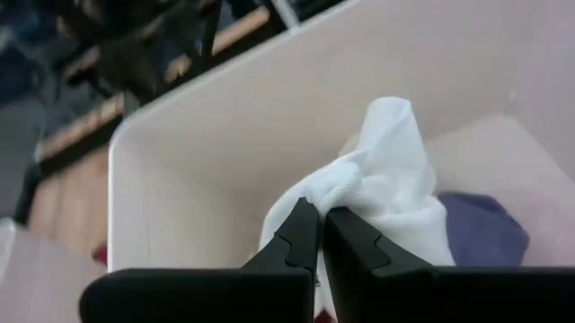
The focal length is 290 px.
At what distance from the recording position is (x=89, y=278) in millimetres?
312

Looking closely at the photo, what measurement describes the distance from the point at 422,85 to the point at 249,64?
0.163 metres

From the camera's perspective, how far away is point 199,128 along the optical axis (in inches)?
9.27

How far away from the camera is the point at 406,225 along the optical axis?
106 mm

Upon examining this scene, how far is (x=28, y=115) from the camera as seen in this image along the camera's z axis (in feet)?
10.224

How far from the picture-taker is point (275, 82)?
0.727ft

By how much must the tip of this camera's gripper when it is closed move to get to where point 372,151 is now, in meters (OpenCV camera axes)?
(0.022, -0.024, 0.004)

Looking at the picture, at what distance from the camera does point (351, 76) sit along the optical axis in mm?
235

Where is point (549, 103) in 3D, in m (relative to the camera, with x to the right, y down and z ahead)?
(0.243, -0.057, 0.269)

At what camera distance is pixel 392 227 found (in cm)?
10.4

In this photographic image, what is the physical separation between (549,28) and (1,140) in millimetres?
4274

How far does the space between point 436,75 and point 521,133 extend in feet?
0.464

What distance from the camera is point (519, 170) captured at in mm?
305

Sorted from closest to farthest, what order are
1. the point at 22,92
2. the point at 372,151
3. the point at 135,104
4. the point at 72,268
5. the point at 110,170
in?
the point at 372,151
the point at 110,170
the point at 72,268
the point at 135,104
the point at 22,92

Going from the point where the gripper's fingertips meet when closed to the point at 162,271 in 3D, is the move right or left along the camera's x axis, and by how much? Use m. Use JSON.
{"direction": "left", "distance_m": 0.026}

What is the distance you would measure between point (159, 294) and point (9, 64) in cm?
359.5

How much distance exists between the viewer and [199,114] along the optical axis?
22.5 cm

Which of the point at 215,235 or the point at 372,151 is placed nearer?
the point at 372,151

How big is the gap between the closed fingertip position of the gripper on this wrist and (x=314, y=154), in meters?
0.196

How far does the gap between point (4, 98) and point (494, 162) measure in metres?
3.330

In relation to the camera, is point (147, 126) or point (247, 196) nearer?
point (147, 126)

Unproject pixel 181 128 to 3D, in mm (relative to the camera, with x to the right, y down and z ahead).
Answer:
(-86, -28, 230)

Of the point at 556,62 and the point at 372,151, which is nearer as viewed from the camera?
the point at 372,151

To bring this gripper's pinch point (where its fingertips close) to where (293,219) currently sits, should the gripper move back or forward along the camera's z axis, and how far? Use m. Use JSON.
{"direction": "back", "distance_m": 0.023}

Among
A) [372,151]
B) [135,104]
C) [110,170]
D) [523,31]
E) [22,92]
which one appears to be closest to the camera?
[372,151]

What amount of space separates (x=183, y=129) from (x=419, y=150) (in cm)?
17.8

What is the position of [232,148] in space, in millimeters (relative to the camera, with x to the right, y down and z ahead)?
(-52, -14, 263)
